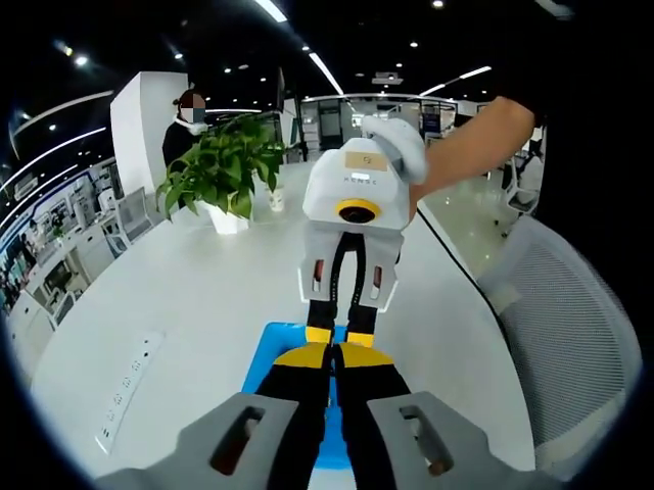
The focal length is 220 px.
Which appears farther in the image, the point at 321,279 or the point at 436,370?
the point at 436,370

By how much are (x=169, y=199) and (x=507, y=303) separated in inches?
30.59

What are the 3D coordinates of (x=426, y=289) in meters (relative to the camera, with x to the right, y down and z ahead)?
(0.170, 0.078, 0.353)

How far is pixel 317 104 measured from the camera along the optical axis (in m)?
5.089

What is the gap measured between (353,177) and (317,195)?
26mm

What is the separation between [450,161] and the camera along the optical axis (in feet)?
0.687

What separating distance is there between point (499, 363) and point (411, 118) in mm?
6229

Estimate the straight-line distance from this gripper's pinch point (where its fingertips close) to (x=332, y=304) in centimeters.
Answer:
5.4

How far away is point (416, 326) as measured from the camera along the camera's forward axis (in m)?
0.290

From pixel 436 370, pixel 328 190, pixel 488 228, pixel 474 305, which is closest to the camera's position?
pixel 328 190

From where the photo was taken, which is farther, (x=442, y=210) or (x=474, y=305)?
(x=442, y=210)

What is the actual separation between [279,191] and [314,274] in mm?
586

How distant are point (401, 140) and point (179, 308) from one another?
463mm

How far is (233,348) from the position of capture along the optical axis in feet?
0.906

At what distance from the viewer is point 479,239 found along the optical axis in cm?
184.8

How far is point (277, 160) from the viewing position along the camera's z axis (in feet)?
1.797

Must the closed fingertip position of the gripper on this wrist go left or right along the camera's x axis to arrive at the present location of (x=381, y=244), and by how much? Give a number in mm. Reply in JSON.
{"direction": "right", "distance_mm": 38}

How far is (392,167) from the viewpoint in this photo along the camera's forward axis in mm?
124

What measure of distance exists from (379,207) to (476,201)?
3.466 metres

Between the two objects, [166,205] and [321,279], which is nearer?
[321,279]

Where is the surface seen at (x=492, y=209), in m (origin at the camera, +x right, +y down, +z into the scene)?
(2.319, -0.520, 2.447)

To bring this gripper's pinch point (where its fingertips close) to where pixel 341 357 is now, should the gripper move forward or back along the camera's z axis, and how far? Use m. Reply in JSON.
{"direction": "back", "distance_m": 0.023}

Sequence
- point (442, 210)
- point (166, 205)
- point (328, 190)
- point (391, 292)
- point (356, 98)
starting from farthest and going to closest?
1. point (356, 98)
2. point (442, 210)
3. point (166, 205)
4. point (391, 292)
5. point (328, 190)

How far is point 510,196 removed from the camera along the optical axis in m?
1.606

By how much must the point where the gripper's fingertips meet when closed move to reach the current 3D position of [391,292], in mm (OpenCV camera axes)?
(46, -21, 52)

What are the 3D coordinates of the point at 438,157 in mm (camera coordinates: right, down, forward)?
(125, -102, 212)

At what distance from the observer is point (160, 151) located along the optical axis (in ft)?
6.783
